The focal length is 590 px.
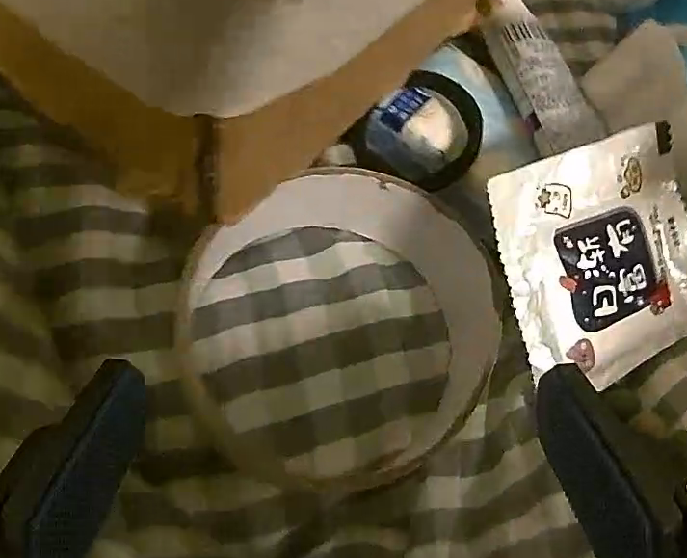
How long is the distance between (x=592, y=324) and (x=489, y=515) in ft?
0.192

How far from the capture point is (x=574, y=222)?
0.493 feet

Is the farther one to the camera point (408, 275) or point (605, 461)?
point (408, 275)

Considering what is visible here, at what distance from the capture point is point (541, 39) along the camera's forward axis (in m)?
0.178

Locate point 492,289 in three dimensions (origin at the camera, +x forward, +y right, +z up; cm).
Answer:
(14.9, 3.8, -0.3)

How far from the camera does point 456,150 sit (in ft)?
0.549

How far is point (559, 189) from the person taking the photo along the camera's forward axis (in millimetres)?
150

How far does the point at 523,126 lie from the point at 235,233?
9.6cm

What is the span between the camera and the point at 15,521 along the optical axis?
0.066 meters

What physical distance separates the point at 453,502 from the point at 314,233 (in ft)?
0.260

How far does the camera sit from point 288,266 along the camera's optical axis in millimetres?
155

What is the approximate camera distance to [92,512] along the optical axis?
8.2 cm

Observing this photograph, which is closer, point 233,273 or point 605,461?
point 605,461

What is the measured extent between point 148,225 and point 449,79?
0.098 metres

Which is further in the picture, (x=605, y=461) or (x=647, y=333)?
(x=647, y=333)

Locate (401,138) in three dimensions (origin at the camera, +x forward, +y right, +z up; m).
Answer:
(0.164, 0.017, 0.040)

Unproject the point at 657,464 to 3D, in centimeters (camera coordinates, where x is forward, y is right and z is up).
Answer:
(7.7, 4.7, -2.9)

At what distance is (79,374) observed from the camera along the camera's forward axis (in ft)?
0.435

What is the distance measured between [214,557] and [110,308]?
0.216 feet

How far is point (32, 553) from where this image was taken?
0.063 metres

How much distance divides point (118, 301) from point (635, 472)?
12.2cm
